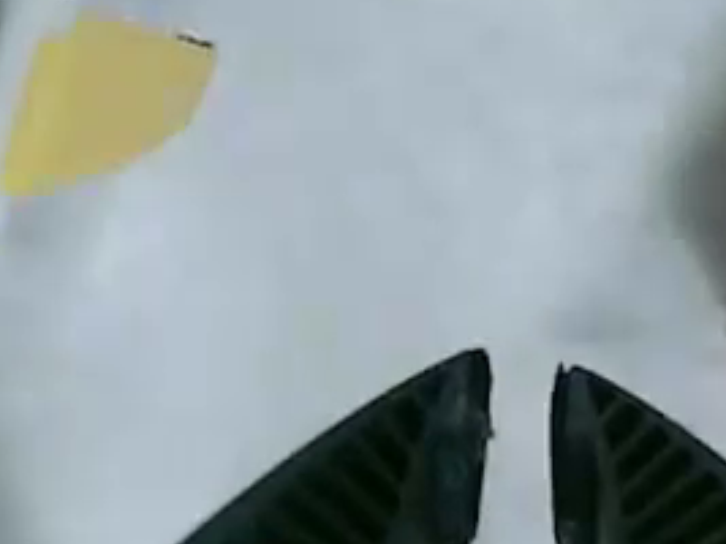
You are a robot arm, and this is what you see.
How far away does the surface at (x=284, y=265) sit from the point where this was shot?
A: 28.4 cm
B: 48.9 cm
A: 28.4 cm
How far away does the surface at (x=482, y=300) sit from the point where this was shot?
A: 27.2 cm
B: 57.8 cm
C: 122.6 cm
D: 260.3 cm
A: 27.2 cm
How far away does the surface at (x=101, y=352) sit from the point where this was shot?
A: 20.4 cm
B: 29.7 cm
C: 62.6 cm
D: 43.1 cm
B: 29.7 cm
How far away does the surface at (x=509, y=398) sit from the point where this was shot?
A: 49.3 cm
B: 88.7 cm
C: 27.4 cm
C: 27.4 cm
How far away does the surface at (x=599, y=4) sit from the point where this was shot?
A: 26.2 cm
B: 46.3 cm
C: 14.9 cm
A: 26.2 cm
